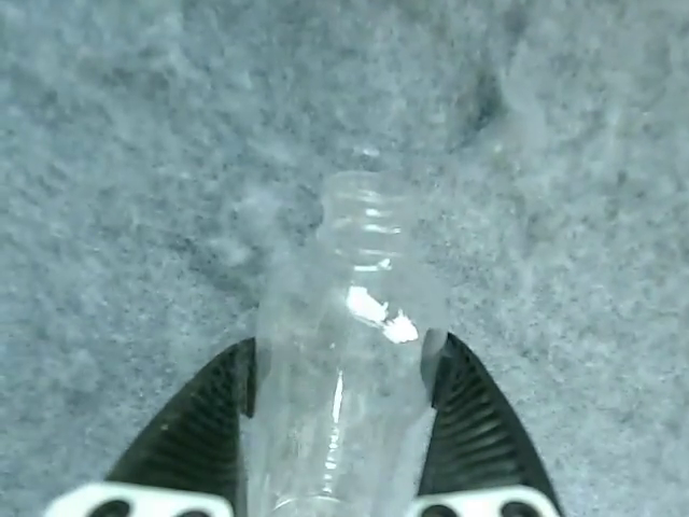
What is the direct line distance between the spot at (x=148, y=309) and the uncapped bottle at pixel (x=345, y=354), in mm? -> approximately 58mm
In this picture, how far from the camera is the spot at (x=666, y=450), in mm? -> approximately 163mm
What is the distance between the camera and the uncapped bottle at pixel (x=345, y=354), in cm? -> approximately 13.3cm
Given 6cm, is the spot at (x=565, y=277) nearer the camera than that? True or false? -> false
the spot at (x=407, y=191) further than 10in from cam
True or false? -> false
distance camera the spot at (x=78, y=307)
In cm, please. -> approximately 13.7cm
